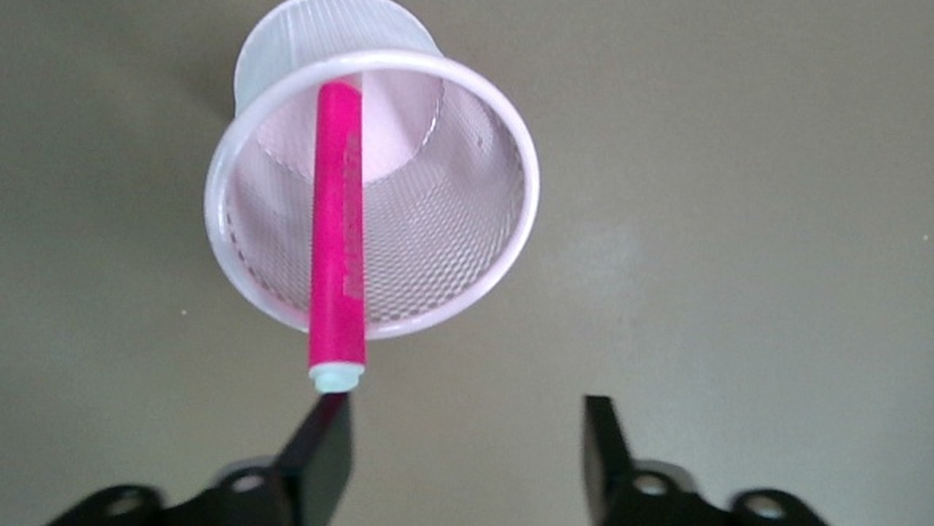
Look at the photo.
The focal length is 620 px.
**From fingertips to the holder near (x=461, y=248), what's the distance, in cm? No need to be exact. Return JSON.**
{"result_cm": 6}

